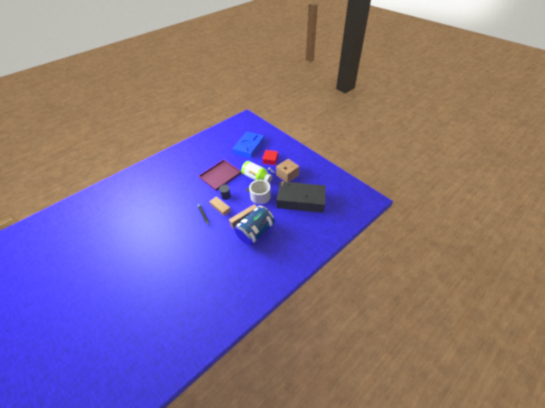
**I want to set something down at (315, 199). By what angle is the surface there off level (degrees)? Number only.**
2

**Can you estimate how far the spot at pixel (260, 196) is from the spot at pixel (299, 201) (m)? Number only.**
0.13

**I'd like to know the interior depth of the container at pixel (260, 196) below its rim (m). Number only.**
0.05

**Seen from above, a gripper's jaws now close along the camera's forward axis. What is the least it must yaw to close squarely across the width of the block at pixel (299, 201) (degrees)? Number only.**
9

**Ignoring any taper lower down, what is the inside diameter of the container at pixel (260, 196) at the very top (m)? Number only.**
0.06

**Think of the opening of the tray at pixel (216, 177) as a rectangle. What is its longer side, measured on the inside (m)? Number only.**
0.12

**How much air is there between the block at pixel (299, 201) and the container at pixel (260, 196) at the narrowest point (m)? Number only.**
0.03

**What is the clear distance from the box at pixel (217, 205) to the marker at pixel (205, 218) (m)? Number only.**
0.03

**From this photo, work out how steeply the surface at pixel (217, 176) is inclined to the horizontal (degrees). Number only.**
0

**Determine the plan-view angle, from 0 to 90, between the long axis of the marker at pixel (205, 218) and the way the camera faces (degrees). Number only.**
26

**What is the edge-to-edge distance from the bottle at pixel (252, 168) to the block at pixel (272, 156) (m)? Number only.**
0.05

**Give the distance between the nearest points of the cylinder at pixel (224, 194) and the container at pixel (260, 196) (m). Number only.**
0.07

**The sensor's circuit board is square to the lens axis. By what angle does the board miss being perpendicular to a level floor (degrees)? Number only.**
49

